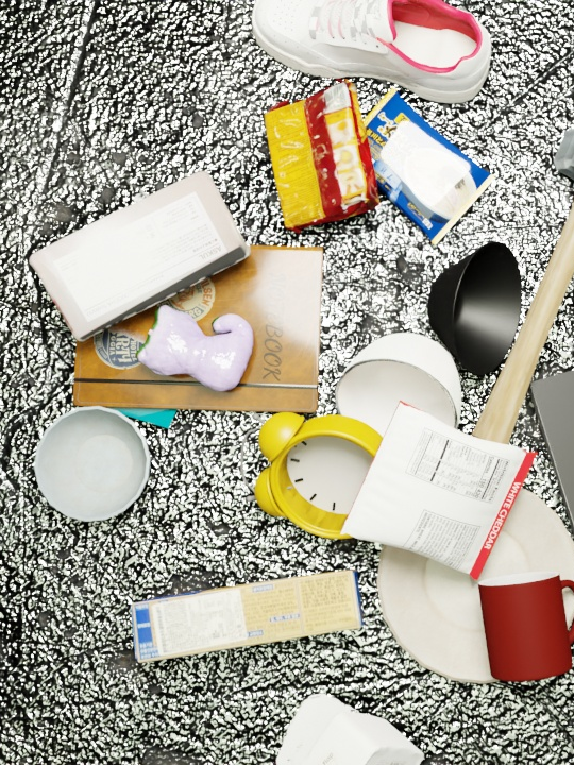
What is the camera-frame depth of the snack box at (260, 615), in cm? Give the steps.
Edges: (133, 633), (358, 597)
Actual span across the view ≈ 21.1 cm
Span in the image = √((358 − 133)² + (633 − 597)²) = 228 px
Focal length ≈ 980 px
Distance from the camera = focal length × actual span ÷ span in the image = 980 × 21.1 ÷ 228 = 90.7 cm
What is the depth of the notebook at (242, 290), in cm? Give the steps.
Edges: (76, 343), (319, 343)
Actual span across the view ≈ 23.5 cm
Span in the image = 319 − 76 = 243 px
Distance from the camera = focal length × actual span ÷ span in the image = 980 × 23.5 ÷ 243 = 94.8 cm
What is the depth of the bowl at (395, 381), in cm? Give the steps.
Edges: (337, 383), (461, 383)
Actual span across the view ≈ 11.3 cm
Span in the image = 461 − 337 = 124 px
Distance from the camera = focal length × actual span ÷ span in the image = 980 × 11.3 ÷ 124 = 89.3 cm
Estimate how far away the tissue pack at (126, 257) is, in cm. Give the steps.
Edges: (53, 299), (229, 211)
Actual span across the view ≈ 18.5 cm
Span in the image = √((229 − 53)² + (299 − 211)²) = 197 px
Distance from the camera = focal length × actual span ÷ span in the image = 980 × 18.5 ÷ 197 = 92.0 cm
